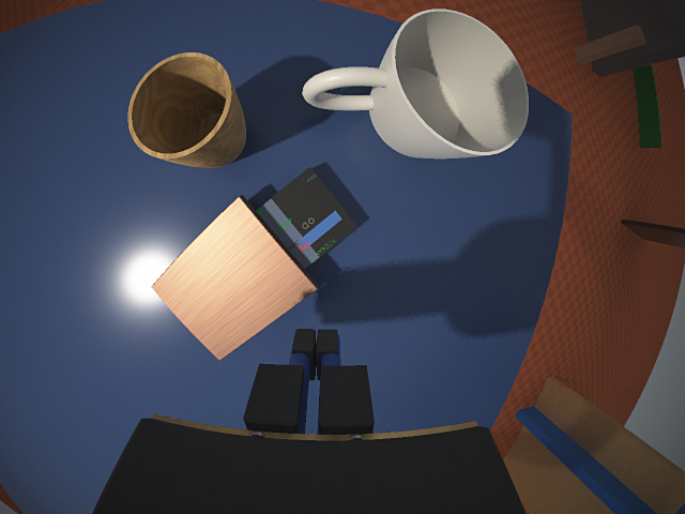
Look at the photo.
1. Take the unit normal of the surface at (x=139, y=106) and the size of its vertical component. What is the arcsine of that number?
0 deg
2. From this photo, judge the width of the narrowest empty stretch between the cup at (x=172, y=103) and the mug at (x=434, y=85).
33mm
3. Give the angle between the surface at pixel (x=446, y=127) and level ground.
0 deg
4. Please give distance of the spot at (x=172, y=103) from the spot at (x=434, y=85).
175mm
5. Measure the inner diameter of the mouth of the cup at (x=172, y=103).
45mm
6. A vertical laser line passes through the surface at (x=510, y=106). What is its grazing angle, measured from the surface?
4 deg
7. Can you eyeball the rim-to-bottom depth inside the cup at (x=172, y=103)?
74mm
